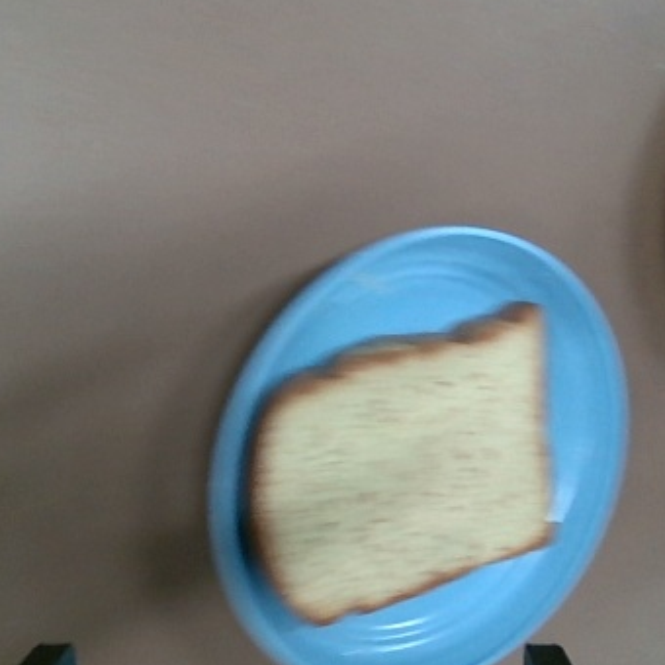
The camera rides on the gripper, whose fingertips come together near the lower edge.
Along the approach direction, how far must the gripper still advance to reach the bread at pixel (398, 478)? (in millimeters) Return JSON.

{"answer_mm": 147}

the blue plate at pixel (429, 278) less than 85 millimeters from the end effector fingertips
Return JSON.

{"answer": false}

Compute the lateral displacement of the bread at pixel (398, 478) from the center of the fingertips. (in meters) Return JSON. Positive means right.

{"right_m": 0.029}

